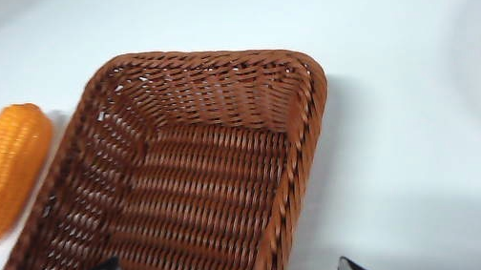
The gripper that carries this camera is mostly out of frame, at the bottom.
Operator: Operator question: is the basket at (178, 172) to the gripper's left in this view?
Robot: Yes
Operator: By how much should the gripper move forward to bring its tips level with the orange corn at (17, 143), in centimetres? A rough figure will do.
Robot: 26 cm or so.
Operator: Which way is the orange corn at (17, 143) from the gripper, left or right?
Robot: Should be left.
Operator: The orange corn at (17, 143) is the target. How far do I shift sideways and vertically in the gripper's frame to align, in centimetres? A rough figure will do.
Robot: It's 19 cm left and 3 cm down.
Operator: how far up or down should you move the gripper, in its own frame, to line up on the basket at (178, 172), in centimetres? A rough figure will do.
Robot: Go 5 cm down.
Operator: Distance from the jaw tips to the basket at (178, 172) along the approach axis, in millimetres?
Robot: About 227 mm, forward only.
